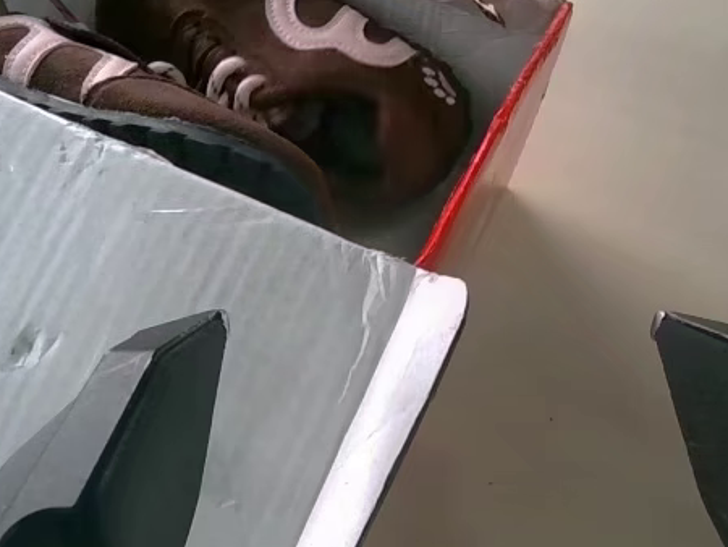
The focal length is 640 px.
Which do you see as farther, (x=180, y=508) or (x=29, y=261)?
(x=29, y=261)

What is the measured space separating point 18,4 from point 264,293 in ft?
0.684

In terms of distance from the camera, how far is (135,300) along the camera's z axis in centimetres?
12.9

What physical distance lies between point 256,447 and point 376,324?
0.032 meters

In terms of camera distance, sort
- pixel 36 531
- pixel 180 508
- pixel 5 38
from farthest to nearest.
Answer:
pixel 5 38 > pixel 180 508 > pixel 36 531

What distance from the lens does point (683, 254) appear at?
259 millimetres

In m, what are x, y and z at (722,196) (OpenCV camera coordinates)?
(0.162, -0.035, 0.286)

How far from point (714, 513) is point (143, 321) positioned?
10.4cm

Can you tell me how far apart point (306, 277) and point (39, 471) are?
6.7 cm

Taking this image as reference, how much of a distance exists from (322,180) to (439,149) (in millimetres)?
59

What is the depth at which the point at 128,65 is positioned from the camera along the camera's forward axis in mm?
200

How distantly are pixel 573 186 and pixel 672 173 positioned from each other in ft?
0.175

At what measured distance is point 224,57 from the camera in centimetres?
23.1

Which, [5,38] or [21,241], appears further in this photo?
[5,38]

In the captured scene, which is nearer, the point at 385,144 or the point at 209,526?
the point at 209,526

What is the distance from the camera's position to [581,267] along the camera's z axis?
24.8cm

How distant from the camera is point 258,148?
17.4 cm

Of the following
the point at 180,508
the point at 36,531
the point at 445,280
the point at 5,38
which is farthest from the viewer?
the point at 5,38

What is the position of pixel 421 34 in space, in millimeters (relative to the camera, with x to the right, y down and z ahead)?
(21, -87, 237)

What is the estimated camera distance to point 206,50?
23.5 cm

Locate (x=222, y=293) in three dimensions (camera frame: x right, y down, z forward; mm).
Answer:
(-28, 4, 127)

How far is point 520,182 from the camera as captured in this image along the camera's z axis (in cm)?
27.5

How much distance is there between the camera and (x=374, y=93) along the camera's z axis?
21.9 centimetres
